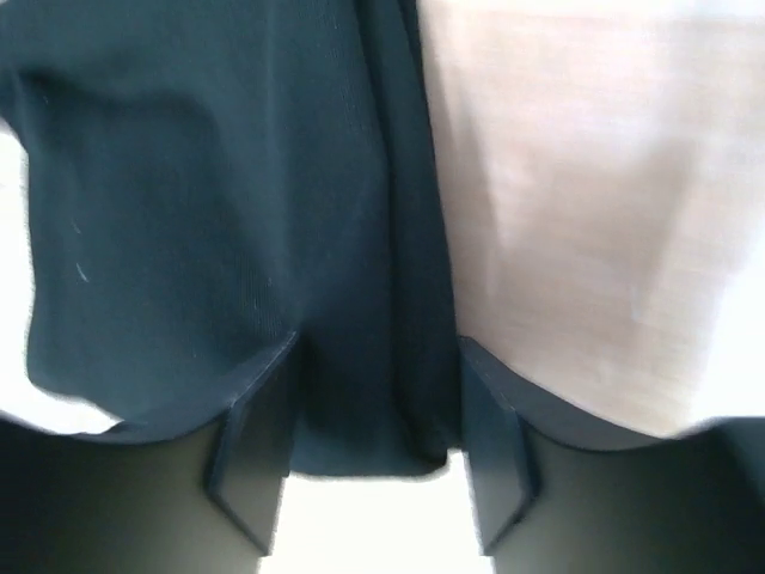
**Should the jaws be shifted right to match up with the black cloth at column 234, row 190?
a. No b. Yes**
a

**How much more must the gripper move forward for its fingers to be level with the black cloth at column 234, row 190?
a. 0.05 m b. 0.03 m c. 0.08 m**
a

